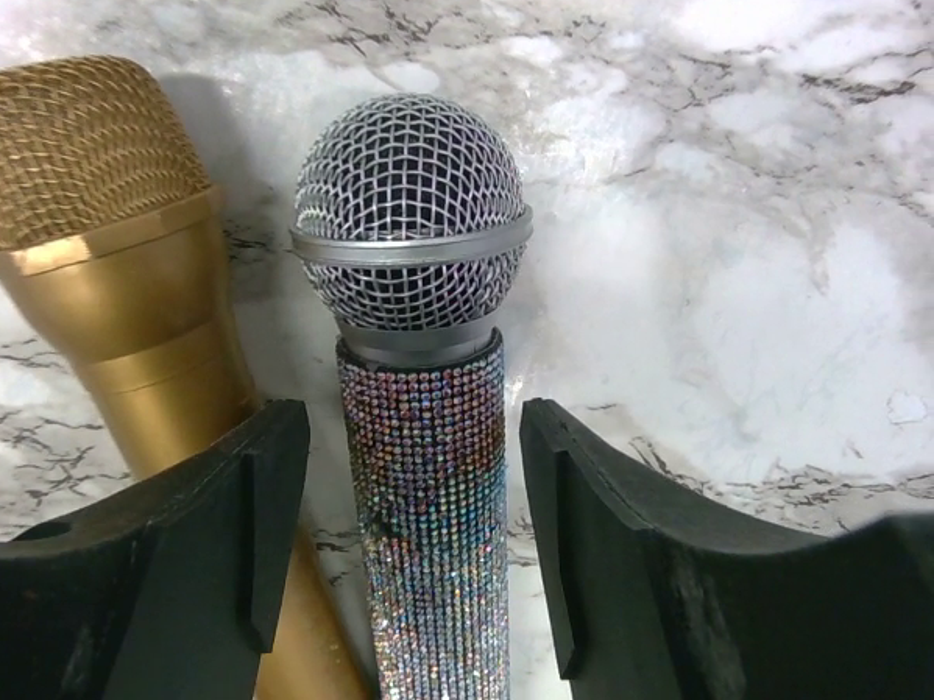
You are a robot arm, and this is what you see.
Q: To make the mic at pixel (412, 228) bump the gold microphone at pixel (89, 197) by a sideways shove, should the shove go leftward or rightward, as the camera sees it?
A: leftward
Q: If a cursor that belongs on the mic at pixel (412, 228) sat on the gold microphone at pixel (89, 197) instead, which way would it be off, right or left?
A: left
